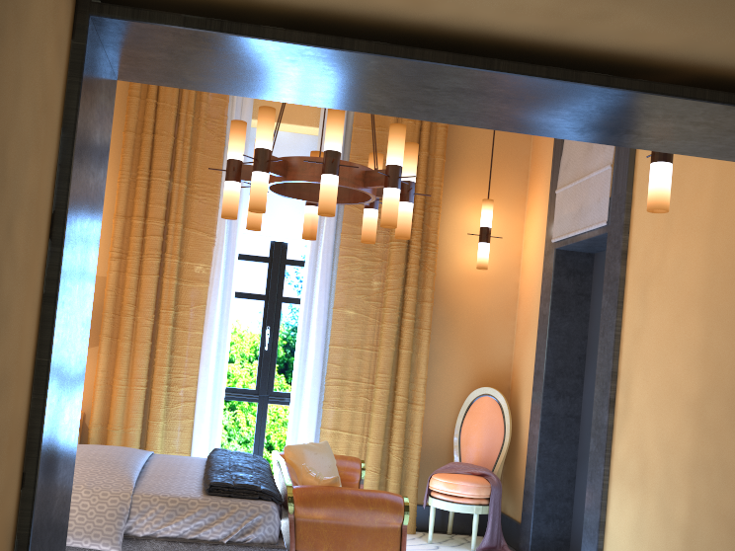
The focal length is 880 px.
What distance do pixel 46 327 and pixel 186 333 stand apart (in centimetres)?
411

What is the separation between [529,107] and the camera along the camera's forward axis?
284cm

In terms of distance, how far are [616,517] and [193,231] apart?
3.51 meters

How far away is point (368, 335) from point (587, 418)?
1.69 metres

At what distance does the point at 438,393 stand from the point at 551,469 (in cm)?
112

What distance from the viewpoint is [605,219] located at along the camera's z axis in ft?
17.5

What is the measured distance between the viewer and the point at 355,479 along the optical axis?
5.74 meters

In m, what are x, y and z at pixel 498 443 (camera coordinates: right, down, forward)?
(0.97, 1.25, 6.48)

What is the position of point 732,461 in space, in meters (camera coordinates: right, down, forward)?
(1.58, 0.81, 3.80)

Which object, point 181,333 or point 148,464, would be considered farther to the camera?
point 181,333

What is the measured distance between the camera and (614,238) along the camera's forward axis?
17.0 ft

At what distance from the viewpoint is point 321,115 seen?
6.72 metres

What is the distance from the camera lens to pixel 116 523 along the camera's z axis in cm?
392

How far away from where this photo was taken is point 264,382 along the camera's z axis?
6.79 metres

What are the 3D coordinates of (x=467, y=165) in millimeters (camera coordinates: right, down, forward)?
(785, -861, 6950)

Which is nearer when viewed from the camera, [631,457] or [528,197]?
[631,457]

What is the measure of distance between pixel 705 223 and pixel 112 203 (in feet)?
13.7

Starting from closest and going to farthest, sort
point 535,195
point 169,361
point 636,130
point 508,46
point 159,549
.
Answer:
point 508,46 → point 636,130 → point 159,549 → point 169,361 → point 535,195

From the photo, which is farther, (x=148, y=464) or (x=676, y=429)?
(x=148, y=464)

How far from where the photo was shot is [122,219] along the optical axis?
6315 mm

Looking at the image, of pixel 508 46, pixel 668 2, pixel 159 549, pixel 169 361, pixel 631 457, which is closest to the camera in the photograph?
pixel 668 2

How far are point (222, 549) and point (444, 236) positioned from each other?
11.5 ft

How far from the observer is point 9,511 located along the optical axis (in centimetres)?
214
